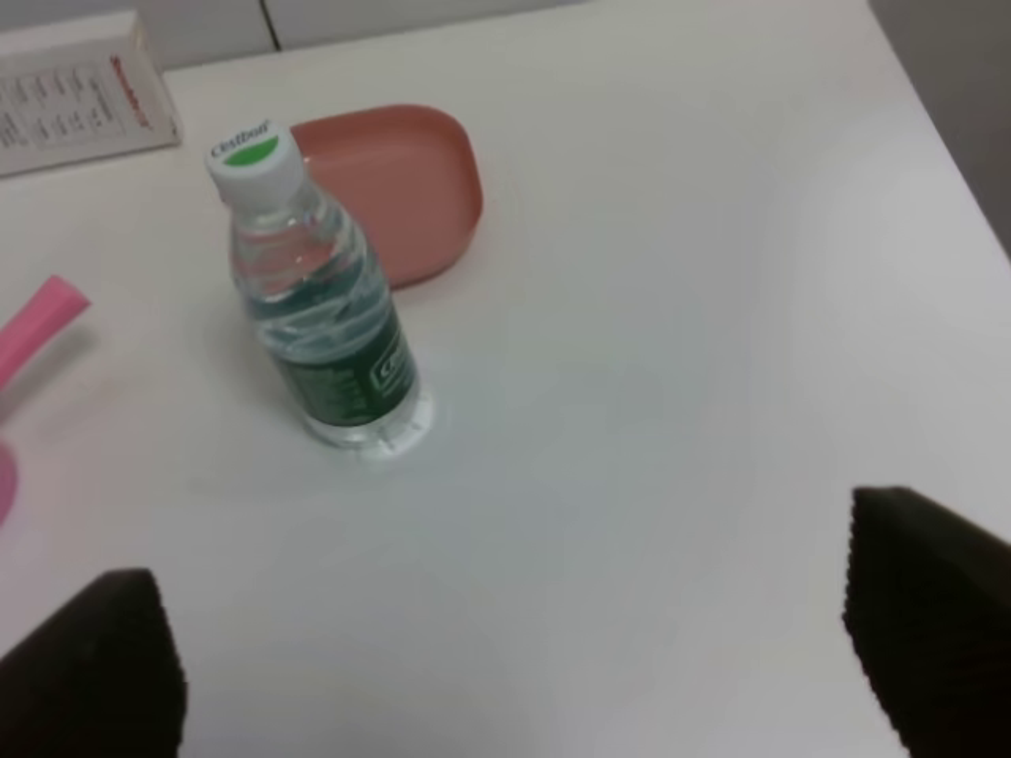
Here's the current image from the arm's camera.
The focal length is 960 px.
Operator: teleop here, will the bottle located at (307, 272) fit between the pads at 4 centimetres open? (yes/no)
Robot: No.
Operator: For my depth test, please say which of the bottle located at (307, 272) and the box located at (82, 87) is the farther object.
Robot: box
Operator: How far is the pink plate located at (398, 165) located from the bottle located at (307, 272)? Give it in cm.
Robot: 21.4
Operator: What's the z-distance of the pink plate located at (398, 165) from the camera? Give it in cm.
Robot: 53.8
